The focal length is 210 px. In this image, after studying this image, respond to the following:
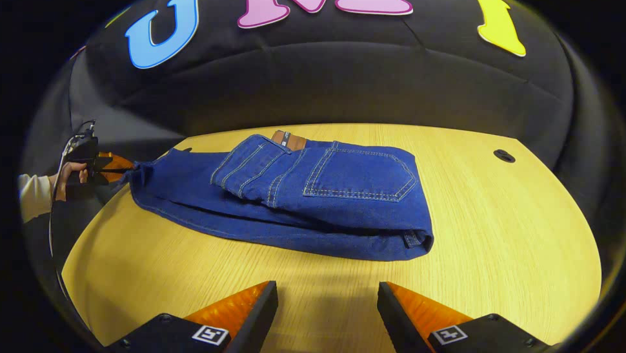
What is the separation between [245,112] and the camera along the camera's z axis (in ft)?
1.769

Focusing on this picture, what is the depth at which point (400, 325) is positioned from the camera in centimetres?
7.6

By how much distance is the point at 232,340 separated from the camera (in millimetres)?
60

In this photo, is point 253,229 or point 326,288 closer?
point 326,288

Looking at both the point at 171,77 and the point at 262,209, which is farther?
the point at 171,77

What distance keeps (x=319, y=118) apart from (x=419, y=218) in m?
0.412

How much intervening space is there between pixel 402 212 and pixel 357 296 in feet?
0.337

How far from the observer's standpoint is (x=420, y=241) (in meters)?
0.176

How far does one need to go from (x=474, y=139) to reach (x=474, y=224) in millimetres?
328

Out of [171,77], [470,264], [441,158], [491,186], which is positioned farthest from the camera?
[171,77]

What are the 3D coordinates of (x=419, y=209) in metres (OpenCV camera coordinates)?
(0.112, 0.037, 0.194)

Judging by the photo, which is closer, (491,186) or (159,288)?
(159,288)

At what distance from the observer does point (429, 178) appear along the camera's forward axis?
0.283 meters

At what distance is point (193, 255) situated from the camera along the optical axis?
22.2 cm

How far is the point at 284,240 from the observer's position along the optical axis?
0.725 ft

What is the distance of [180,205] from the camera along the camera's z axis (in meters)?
0.312

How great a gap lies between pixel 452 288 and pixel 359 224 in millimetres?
121

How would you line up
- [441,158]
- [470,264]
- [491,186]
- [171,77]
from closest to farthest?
[470,264] → [491,186] → [441,158] → [171,77]

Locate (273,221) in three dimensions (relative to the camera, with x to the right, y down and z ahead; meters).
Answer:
(-0.049, 0.062, 0.246)

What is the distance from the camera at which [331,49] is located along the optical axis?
1.207 feet

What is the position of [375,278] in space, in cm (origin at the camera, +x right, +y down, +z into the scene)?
(5.8, 10.8, 16.6)

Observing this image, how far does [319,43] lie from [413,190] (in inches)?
15.19

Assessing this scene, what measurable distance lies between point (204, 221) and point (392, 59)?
493 mm
